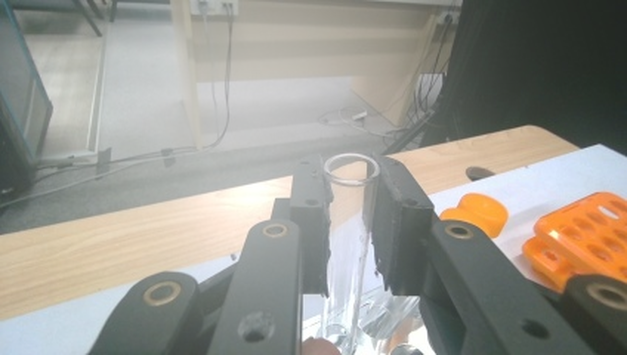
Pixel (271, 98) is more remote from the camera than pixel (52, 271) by 1.85 meters.
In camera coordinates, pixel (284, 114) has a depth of 1.93 meters.
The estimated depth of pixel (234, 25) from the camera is 1.27 meters.
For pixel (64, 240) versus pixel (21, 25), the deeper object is pixel (21, 25).
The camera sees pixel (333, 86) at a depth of 2.38 meters.
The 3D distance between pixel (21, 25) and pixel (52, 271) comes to 3.53 meters.
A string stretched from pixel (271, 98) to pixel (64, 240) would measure 1.91 meters.
